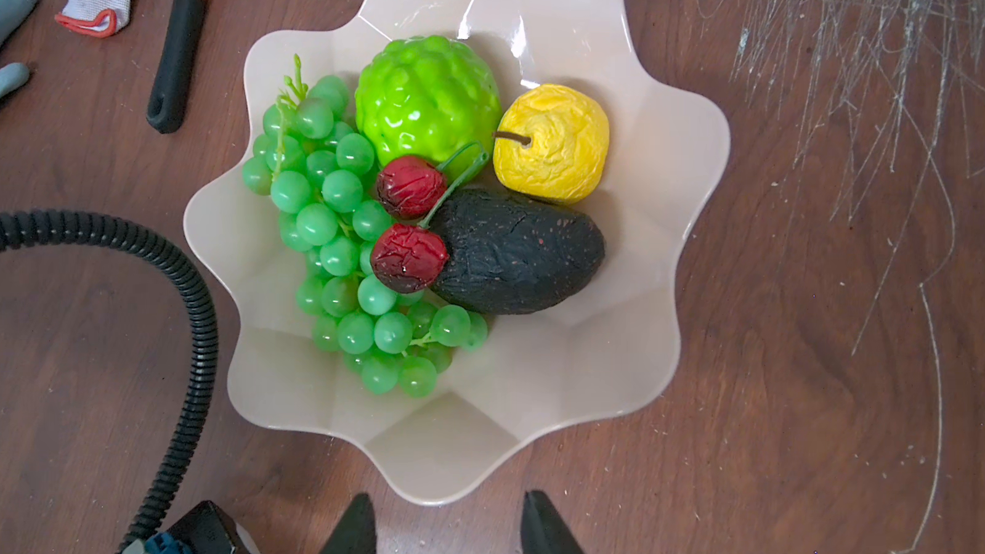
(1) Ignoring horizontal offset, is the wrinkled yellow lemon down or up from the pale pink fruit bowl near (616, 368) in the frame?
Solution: up
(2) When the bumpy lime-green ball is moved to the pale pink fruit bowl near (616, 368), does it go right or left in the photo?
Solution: right
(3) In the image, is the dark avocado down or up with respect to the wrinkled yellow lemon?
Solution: down
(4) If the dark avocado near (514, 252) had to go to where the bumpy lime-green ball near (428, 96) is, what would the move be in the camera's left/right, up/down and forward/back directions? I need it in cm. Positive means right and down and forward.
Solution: (-3.7, -6.5, 0.4)
